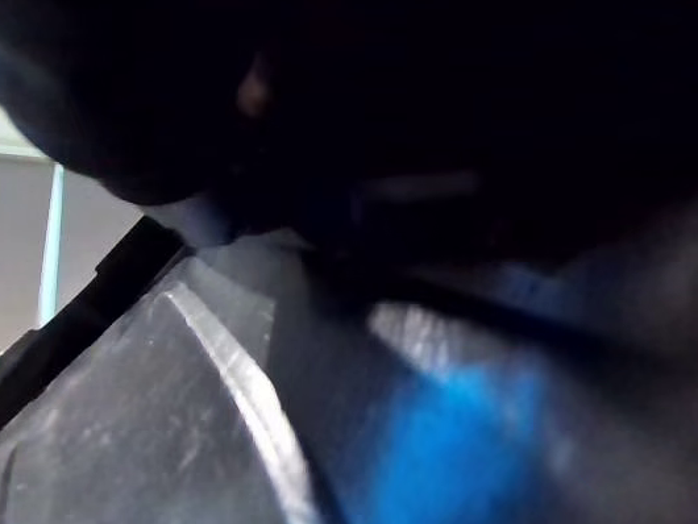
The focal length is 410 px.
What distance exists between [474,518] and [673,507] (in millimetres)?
44

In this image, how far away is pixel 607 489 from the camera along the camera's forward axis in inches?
3.72

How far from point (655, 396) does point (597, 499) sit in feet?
0.088

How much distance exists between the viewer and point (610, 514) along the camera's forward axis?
9.2 cm

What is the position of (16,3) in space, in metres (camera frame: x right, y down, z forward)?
(-0.075, -0.059, 0.092)

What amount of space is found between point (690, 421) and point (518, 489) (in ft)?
0.144

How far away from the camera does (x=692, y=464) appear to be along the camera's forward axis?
0.088 metres

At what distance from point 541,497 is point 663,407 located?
0.116 feet

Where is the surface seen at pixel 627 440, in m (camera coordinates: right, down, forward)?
(0.064, 0.041, 0.096)

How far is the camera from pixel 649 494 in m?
0.090

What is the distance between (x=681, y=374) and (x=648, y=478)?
2.4cm

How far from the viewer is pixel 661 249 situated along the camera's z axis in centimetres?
10.0

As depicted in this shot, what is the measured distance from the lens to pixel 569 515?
0.317ft

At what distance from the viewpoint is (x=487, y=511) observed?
0.108 m

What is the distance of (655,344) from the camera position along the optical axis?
97mm

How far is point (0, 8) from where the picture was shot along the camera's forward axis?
0.305 feet

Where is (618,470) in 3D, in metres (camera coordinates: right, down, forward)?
(0.061, 0.048, 0.095)
